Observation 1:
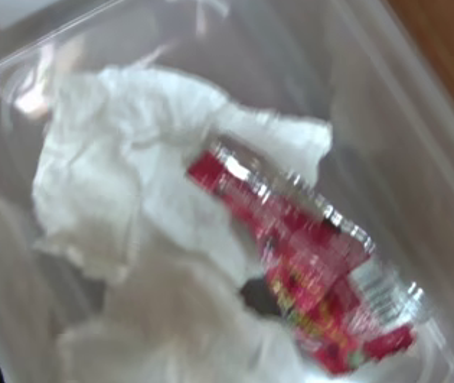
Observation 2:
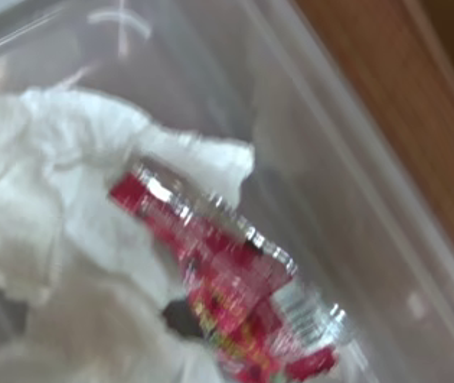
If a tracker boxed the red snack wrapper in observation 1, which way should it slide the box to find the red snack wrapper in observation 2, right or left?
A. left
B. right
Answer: A. left
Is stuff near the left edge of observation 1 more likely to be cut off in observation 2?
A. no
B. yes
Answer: B. yes
